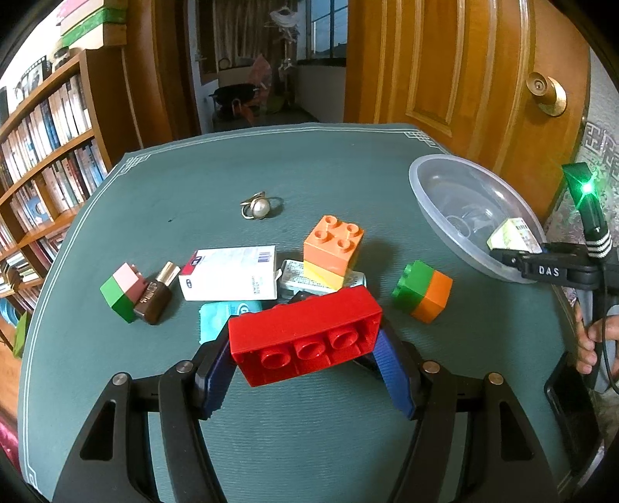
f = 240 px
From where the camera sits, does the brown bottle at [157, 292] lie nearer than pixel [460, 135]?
yes
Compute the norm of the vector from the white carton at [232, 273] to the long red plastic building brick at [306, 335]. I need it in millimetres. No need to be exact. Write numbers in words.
ninety-seven millimetres
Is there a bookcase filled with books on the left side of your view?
Yes, there is.
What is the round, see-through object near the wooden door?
A clear plastic bowl
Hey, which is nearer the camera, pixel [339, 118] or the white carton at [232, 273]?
the white carton at [232, 273]
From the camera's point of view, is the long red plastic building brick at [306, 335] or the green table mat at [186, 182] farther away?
the green table mat
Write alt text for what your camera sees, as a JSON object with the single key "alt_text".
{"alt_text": "A robot gripper holds a toy brick above a green-covered table scattered with small objects, with a bookcase and a wooden door behind."}
